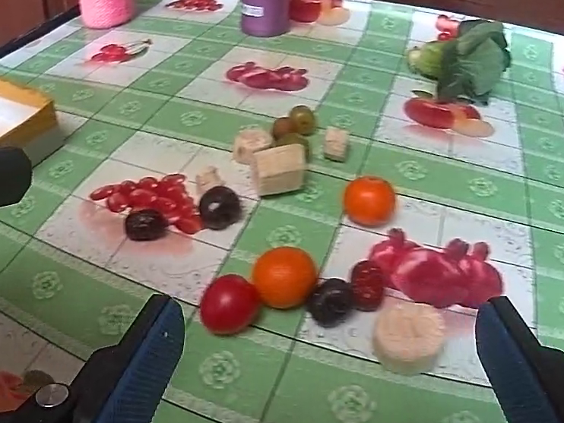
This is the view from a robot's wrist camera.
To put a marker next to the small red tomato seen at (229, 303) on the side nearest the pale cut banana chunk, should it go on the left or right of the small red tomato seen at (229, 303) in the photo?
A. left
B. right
B.
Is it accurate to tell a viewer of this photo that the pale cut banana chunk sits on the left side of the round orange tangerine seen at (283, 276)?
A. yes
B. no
B.
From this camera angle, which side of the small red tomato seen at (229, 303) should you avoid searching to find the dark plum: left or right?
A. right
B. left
B.
